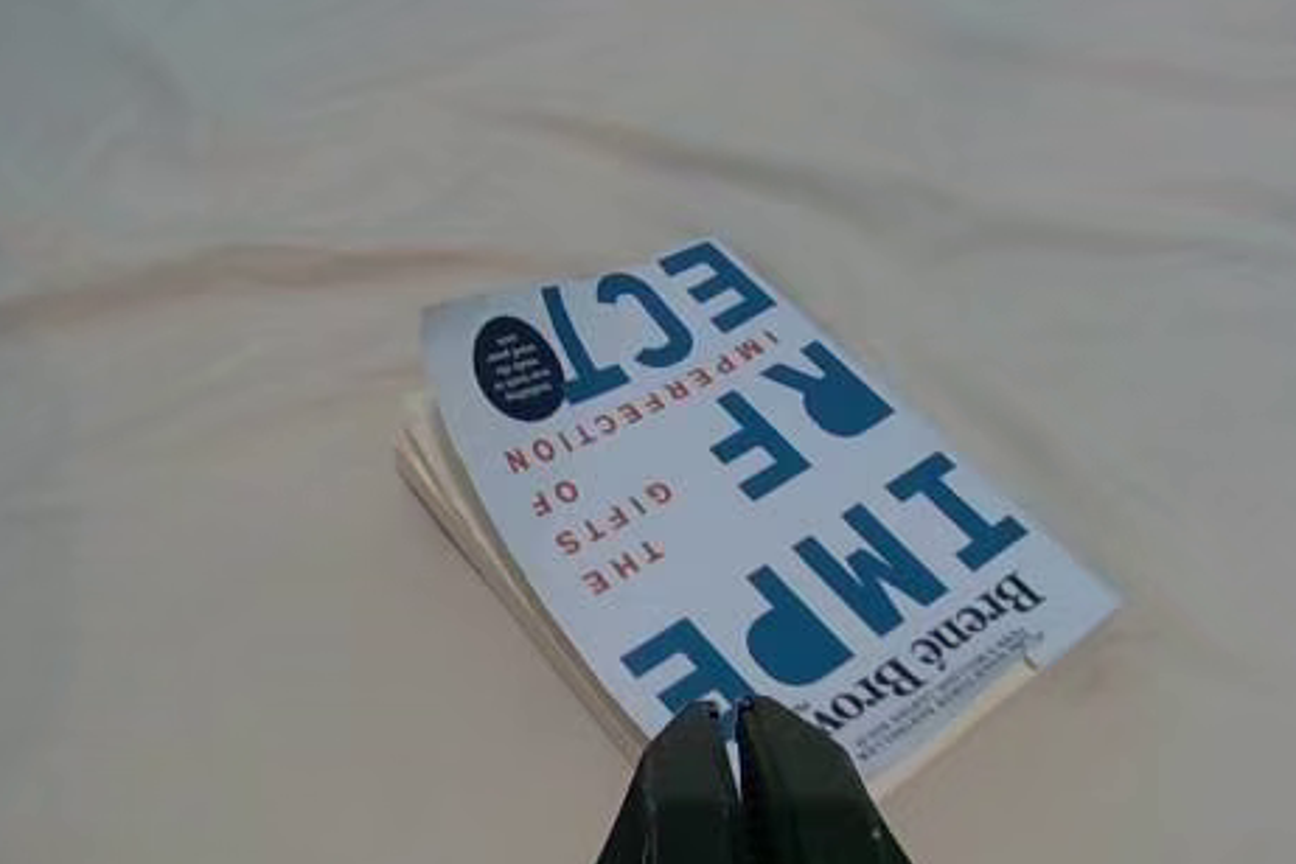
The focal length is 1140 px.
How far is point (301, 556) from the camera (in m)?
0.391
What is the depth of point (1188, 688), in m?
0.325
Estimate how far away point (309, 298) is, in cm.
44.8
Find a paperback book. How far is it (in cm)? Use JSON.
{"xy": [747, 511], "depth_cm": 34.9}
